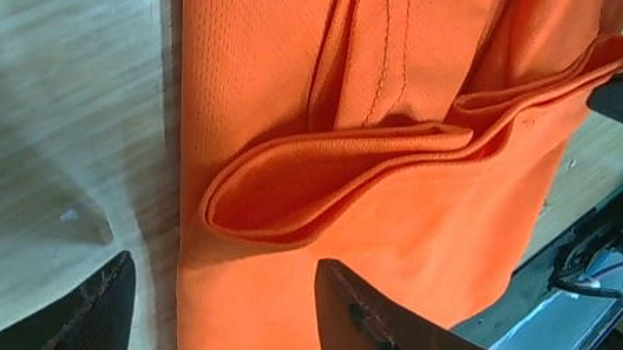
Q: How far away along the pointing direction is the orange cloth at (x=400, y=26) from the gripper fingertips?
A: about 2.3 inches
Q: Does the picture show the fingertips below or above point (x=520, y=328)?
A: above
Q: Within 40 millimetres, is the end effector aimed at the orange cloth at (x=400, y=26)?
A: no
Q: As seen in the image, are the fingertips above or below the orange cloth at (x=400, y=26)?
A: below
